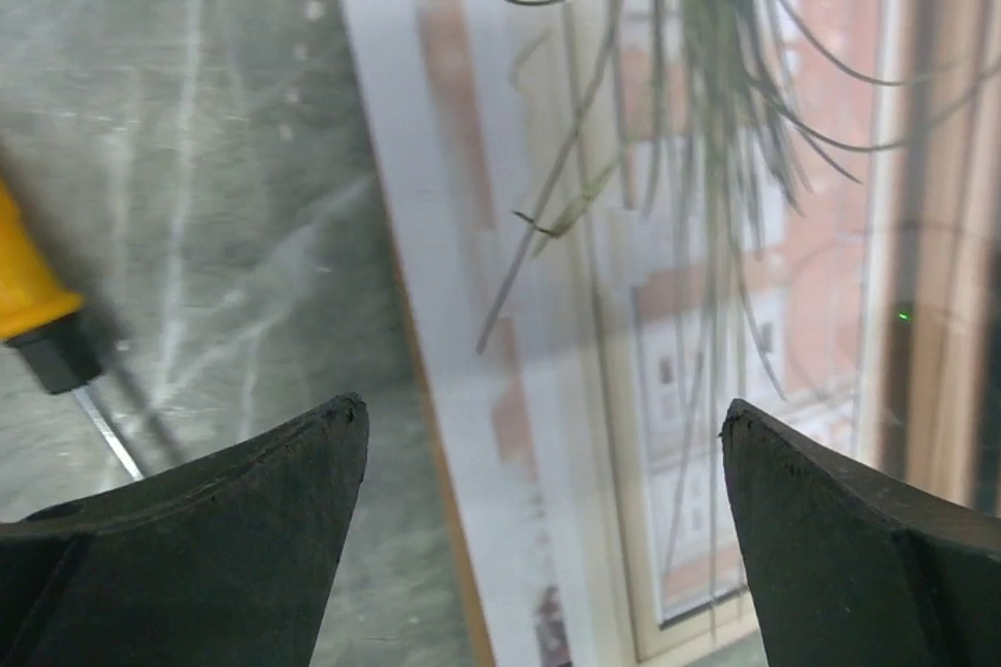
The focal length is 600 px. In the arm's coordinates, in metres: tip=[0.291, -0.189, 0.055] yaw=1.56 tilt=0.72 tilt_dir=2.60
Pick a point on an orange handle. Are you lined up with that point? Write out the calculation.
Orange handle: pixel (27, 299)
Going straight down, the gripper lands at: (496, 359)
Error right in the image ~ -0.106 m
Error up in the image ~ 0.029 m
Image right, in the arm's axes = (cos(yaw), sin(yaw)) = (cos(1.56), sin(1.56)) = (0.011, 1.000)
Image up, in the arm's axes = (-sin(yaw), cos(yaw)) = (-1.000, 0.011)
Move = error right * image right + error up * image up = -0.106 * (0.011, 1.000) + 0.029 * (-1.000, 0.011) = (-0.030, -0.106) m
Goal = tip + move = (0.291, -0.189) + (-0.030, -0.106) = (0.261, -0.295) m
Distance to move = sqrt((-0.030)**2 + (-0.106)**2) = 0.110 m
Lined up (within 0.02 m)? 0.110 >= 0.02, so no
